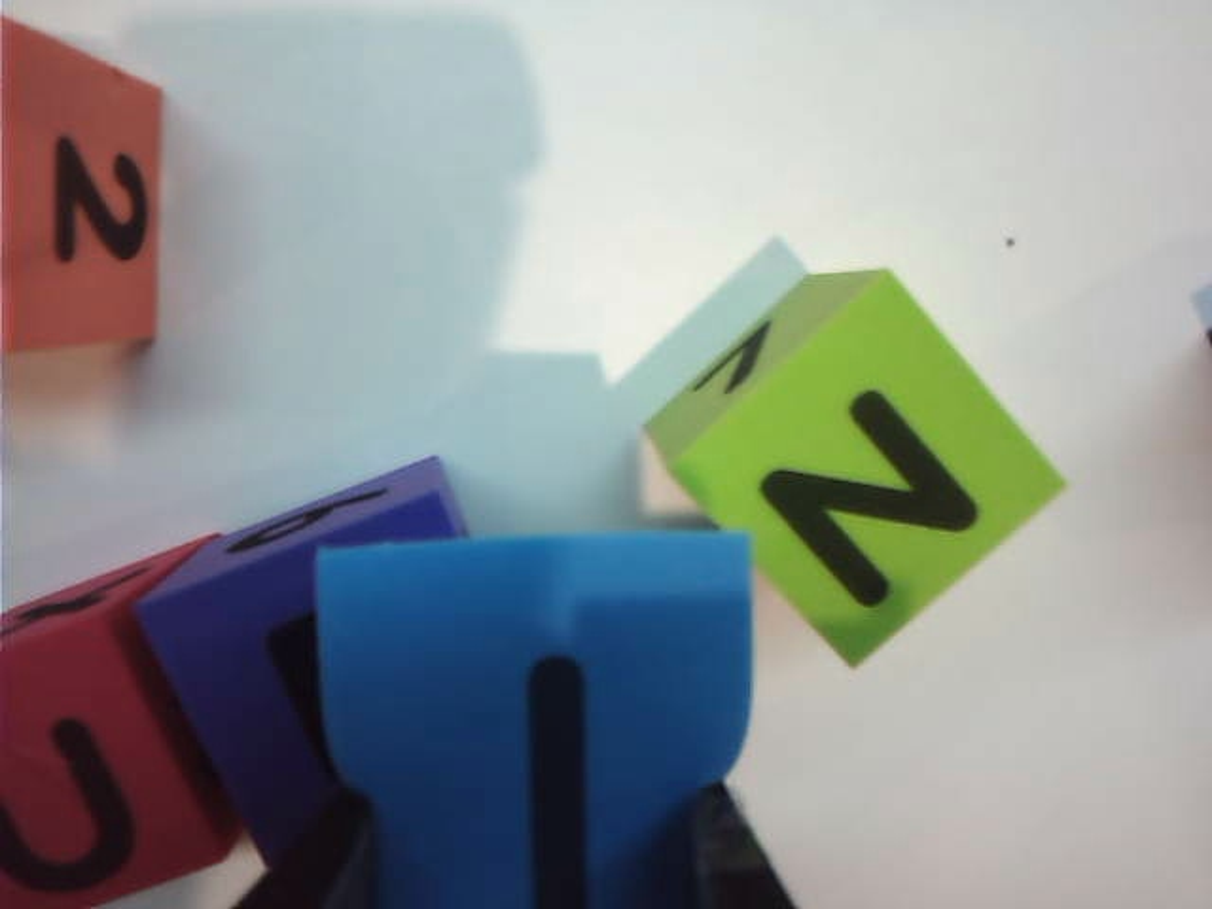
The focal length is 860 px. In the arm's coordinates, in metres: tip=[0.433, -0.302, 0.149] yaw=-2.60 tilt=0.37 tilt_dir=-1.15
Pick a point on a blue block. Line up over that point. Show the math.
Blue block: pixel (536, 699)
Spot straight below the gripper: (539, 790)
Gap right in the image: about 0.000 m
Gap up in the image: about 0.010 m
Image right, in the arm's axes = (cos(yaw), sin(yaw)) = (cos(-2.60), sin(-2.60)) = (-0.857, -0.516)
Image up, in the arm's axes = (-sin(yaw), cos(yaw)) = (0.516, -0.857)
Move = gap right * image right + gap up * image up = 0.000 * (-0.857, -0.516) + 0.010 * (0.516, -0.857) = (0.005, -0.009) m
Target = tip + move = (0.433, -0.302) + (0.005, -0.009) = (0.438, -0.311) m
Length of the move = sqrt(0.005^2 + (-0.009)^2) = 0.010 m
Lined up to begin with (within 0.02 m)? 0.010 < 0.02, so yes
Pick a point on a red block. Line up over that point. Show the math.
Red block: pixel (116, 809)
Spot straight below the gripper: (539, 790)
Gap right in the image: about -0.075 m
Gap up in the image: about -0.034 m
Image right, in the arm's axes = (cos(yaw), sin(yaw)) = (cos(-2.60), sin(-2.60)) = (-0.857, -0.516)
Image up, in the arm's axes = (-sin(yaw), cos(yaw)) = (0.516, -0.857)
Move = gap right * image right + gap up * image up = -0.075 * (-0.857, -0.516) + (-0.034) * (0.516, -0.857) = (0.047, 0.068) m
Target = tip + move = (0.433, -0.302) + (0.047, 0.068) = (0.480, -0.234) m
Length of the move = sqrt(0.047^2 + 0.068^2) = 0.083 m
Lined up to begin with (within 0.02 m)? 0.083 >= 0.02, so no
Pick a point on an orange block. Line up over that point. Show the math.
Orange block: pixel (82, 122)
Spot straight below the gripper: (539, 790)
Gap right in the image: about -0.083 m
Gap up in the image: about 0.085 m
Image right, in the arm's axes = (cos(yaw), sin(yaw)) = (cos(-2.60), sin(-2.60)) = (-0.857, -0.516)
Image up, in the arm's axes = (-sin(yaw), cos(yaw)) = (0.516, -0.857)
Move = gap right * image right + gap up * image up = -0.083 * (-0.857, -0.516) + 0.085 * (0.516, -0.857) = (0.115, -0.030) m
Target = tip + move = (0.433, -0.302) + (0.115, -0.030) = (0.548, -0.332) m
Length of the move = sqrt(0.115^2 + (-0.030)^2) = 0.119 m
Lined up to begin with (within 0.02 m)? 0.119 >= 0.02, so no
